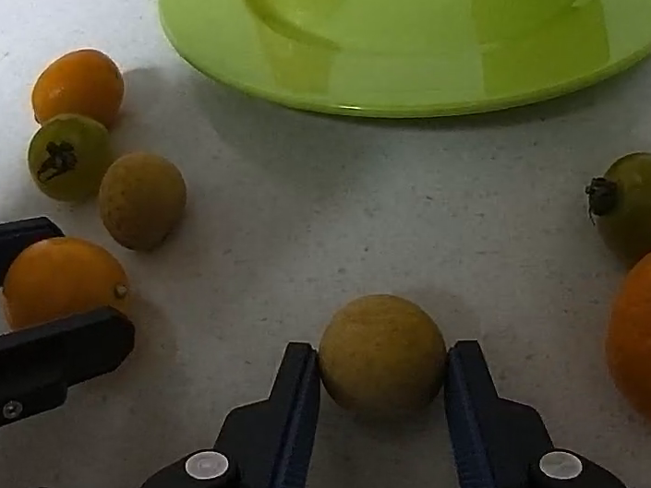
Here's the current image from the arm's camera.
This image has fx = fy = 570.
In this gripper camera view, is the yellow-green fruit at (381, 351) narrow enough to fit between fingers that open to 6 cm? Answer: Yep
The yellow-green fruit at (381, 351) remains still. In the picture, must the green plate at (397, 26) travel down or up to get to it? Answer: Down
If the robot picked up the yellow-green fruit at (381, 351) and set it down at the green plate at (397, 26), would the object move farther from the camera or closer to the camera? Answer: Farther
